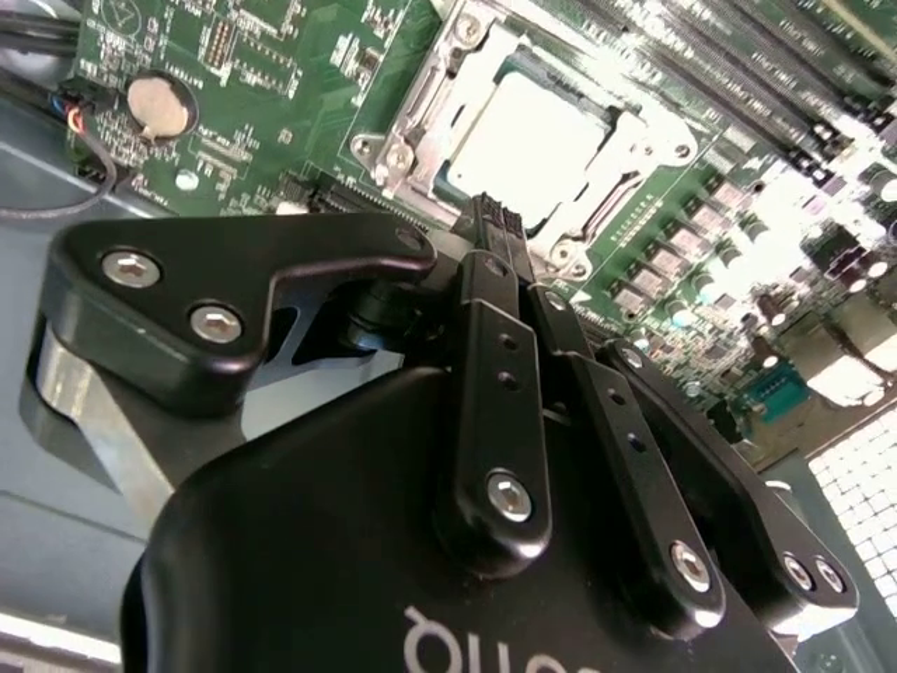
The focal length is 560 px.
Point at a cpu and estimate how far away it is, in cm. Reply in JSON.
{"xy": [540, 128], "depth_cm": 18.2}
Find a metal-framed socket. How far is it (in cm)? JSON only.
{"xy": [401, 135], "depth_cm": 18.9}
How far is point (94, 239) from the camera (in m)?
0.074
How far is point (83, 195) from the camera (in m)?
0.203
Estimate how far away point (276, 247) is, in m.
0.093
